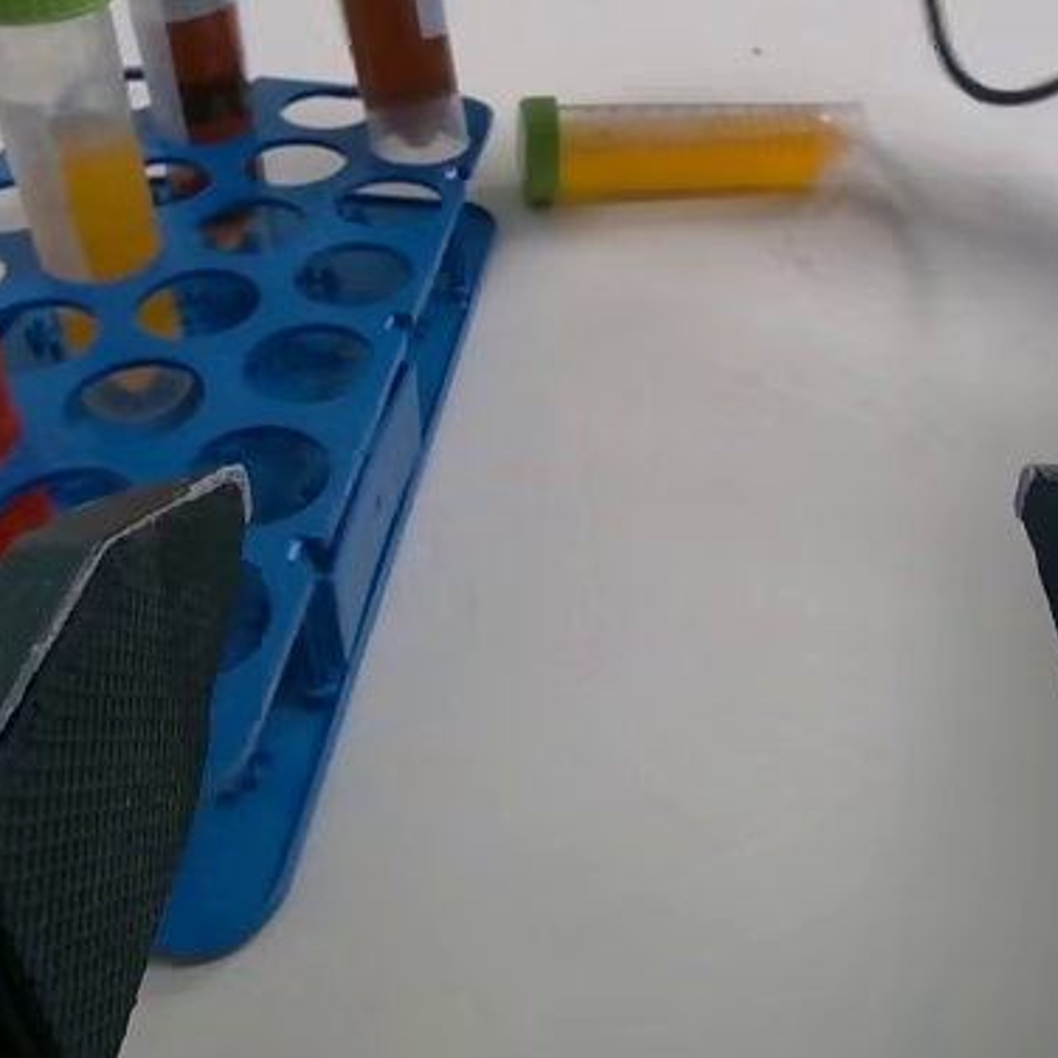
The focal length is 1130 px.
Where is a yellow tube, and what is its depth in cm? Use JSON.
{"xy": [687, 153], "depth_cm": 37.3}
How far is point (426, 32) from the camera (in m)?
0.290
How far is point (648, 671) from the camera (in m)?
0.227
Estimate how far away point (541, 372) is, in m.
0.305
